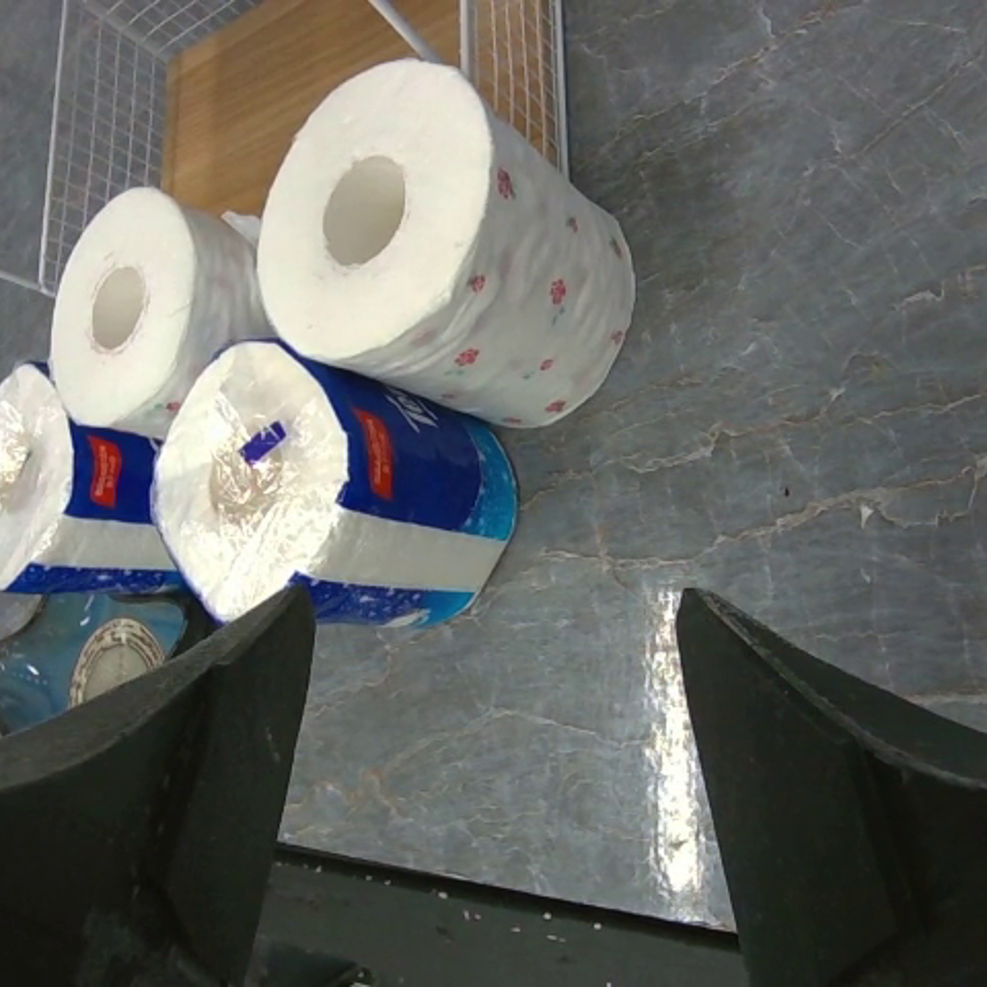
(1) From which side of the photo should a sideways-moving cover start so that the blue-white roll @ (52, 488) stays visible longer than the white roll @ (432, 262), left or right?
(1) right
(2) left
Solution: (1) right
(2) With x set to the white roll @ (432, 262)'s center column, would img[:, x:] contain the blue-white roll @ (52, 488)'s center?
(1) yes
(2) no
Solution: (2) no
